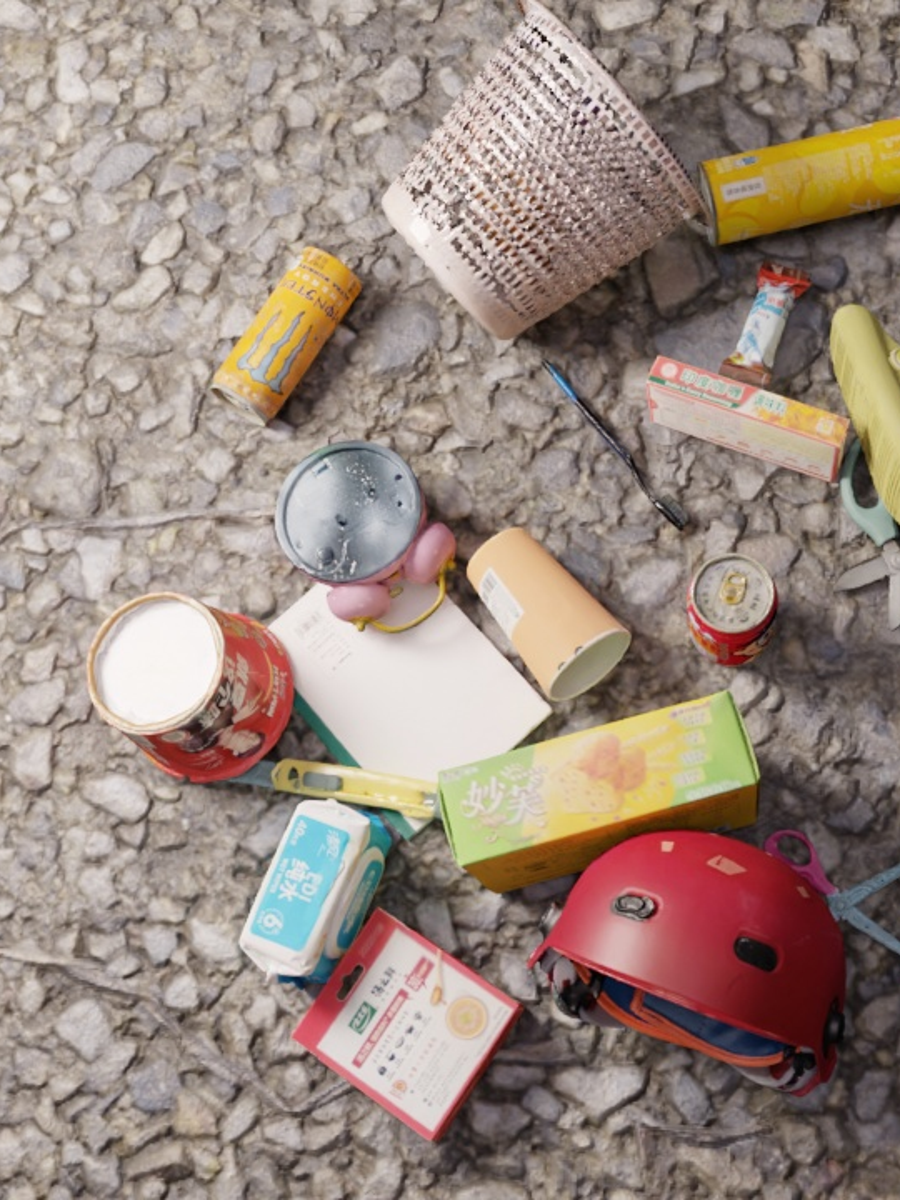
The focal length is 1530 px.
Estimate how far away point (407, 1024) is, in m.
1.083
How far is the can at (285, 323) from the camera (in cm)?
126.2
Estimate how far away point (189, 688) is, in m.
1.103
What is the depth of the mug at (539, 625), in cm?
116.6
